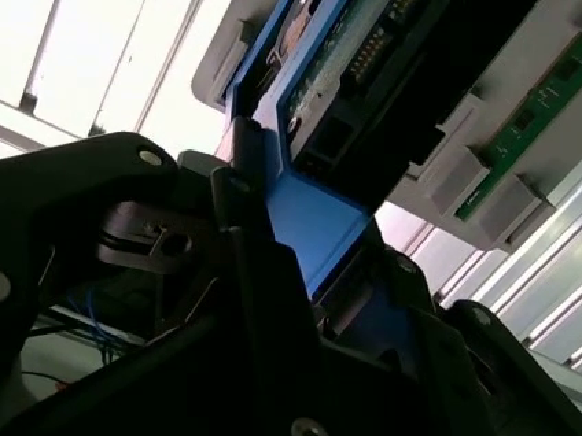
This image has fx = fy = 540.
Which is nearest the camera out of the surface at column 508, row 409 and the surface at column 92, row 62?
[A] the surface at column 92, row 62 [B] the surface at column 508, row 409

B

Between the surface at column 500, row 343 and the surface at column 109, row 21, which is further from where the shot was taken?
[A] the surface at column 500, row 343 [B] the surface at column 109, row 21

B

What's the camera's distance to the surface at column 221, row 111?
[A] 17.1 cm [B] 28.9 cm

B

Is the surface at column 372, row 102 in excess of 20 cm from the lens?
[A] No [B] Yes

A

